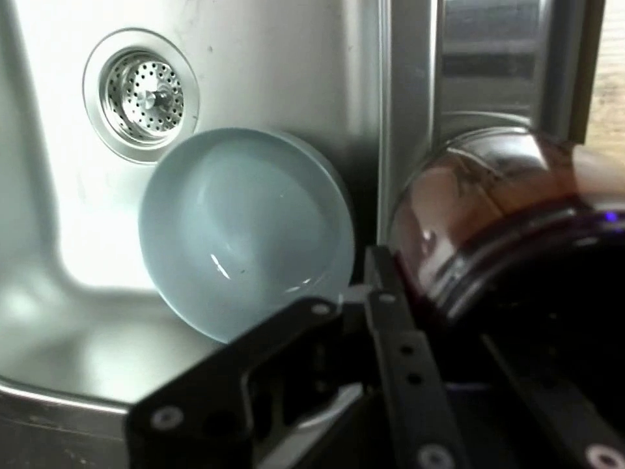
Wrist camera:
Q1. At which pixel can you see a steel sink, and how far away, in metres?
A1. (287,51), 0.38 m

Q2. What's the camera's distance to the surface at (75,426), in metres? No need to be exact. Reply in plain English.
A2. Maybe 0.35 m.

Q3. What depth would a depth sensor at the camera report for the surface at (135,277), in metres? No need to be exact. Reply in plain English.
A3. 0.47 m.

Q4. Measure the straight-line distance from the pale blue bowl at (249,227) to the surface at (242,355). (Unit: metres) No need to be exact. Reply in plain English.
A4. Roughly 0.33 m in a straight line.

